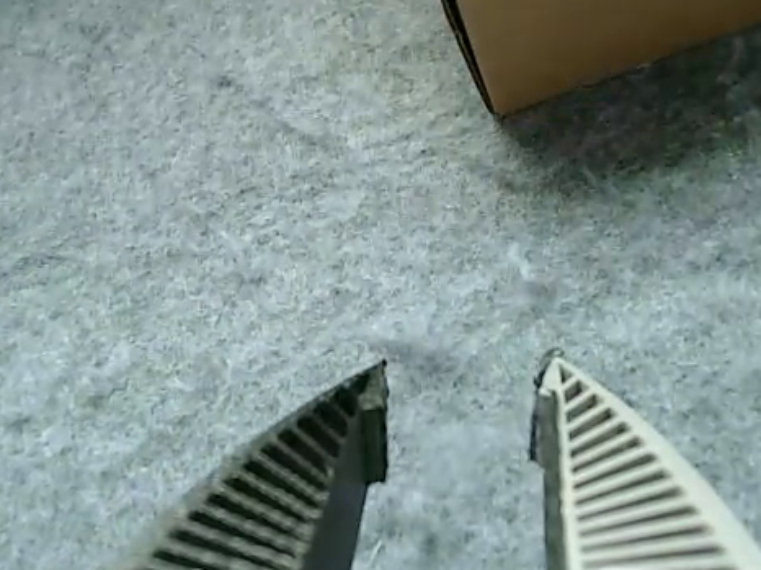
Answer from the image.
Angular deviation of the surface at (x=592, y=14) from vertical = 3°
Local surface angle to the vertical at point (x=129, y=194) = 90°
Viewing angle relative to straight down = 29°
